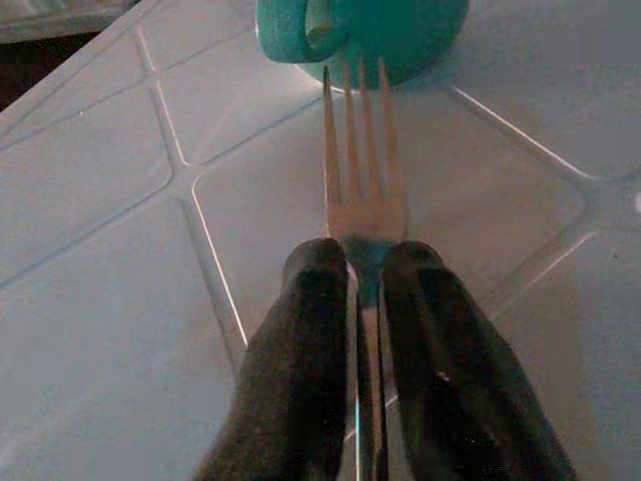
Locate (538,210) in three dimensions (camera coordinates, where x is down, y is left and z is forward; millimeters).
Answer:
(-7, -62, 114)

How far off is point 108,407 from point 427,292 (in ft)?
0.29

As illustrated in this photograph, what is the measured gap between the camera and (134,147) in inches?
6.70

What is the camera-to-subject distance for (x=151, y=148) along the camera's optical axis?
167mm

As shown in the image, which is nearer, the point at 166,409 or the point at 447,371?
the point at 447,371

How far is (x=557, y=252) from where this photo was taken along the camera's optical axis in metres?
0.11

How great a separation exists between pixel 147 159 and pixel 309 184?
0.247 feet

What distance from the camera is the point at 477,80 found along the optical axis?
14.7cm

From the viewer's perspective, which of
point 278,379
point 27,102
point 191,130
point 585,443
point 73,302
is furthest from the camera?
point 27,102

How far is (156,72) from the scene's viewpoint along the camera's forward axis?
0.669ft

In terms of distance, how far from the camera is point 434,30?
0.13m

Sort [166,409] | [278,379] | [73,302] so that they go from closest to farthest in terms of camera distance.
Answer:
1. [278,379]
2. [166,409]
3. [73,302]

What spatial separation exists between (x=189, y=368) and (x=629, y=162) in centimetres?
13.7

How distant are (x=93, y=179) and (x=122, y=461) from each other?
11.1 cm

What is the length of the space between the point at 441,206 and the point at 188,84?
0.448 ft

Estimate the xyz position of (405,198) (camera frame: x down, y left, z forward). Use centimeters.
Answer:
(-1.1, -2.5, 12.0)

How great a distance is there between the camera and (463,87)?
0.15 metres

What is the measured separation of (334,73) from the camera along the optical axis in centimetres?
13.6

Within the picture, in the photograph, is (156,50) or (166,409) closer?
(166,409)

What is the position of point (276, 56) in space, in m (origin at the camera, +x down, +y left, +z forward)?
(-0.052, 0.012, 0.115)

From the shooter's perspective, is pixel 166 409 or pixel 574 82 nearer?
pixel 166 409

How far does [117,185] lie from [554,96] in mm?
164

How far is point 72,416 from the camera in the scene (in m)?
0.11
